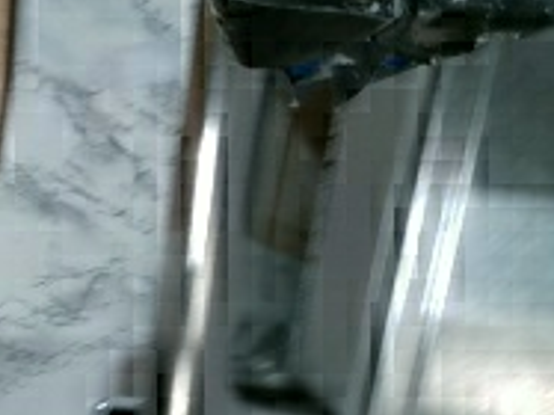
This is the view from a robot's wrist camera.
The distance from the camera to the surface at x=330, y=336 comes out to 26.5 cm.
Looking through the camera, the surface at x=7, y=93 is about 41.6 cm away.
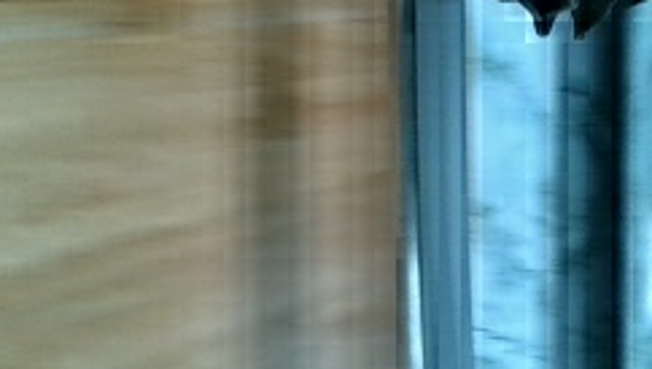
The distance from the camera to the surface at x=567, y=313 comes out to 34.5 cm.
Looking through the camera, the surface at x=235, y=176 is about 20.5 cm away.
